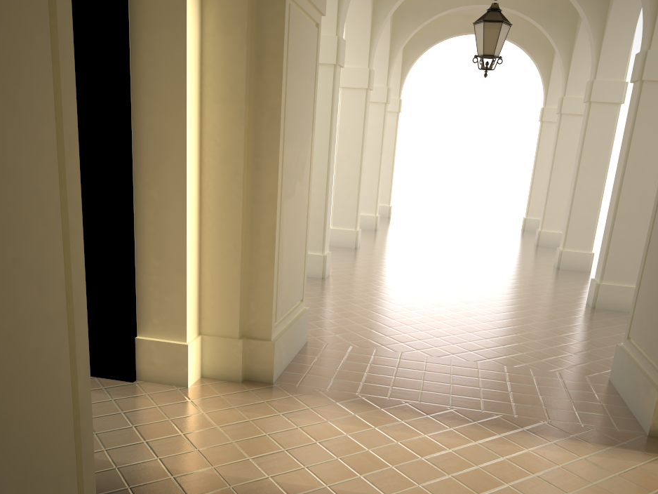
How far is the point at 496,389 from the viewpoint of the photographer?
6.20 metres

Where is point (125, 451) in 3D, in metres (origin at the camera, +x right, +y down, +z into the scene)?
(-1.52, 1.51, 4.42)

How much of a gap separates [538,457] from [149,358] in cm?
359

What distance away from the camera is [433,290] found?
1075 cm

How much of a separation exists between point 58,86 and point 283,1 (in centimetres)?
335

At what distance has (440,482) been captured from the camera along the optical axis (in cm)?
427

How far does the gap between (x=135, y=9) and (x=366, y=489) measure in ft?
13.9

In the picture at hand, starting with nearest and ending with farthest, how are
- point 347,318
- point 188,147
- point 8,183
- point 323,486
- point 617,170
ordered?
point 8,183, point 323,486, point 188,147, point 347,318, point 617,170

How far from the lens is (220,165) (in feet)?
18.7

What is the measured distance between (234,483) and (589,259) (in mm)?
11807

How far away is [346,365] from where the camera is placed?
6.63 metres

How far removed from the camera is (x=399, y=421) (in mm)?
5269

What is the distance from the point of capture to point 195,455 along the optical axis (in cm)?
444

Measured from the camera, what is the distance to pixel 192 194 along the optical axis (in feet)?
18.4

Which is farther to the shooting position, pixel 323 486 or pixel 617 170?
pixel 617 170

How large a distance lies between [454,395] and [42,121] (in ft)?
15.3

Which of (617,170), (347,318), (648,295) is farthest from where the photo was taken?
(617,170)

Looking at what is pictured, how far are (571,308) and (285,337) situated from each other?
5.92 metres

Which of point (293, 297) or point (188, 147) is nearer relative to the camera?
point (188, 147)

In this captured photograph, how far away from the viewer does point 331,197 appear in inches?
443

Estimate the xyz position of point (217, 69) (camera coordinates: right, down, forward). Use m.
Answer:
(-0.96, -1.51, 5.59)

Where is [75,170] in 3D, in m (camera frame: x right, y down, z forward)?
(-1.06, -0.31, 2.66)

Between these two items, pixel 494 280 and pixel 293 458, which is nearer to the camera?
pixel 293 458
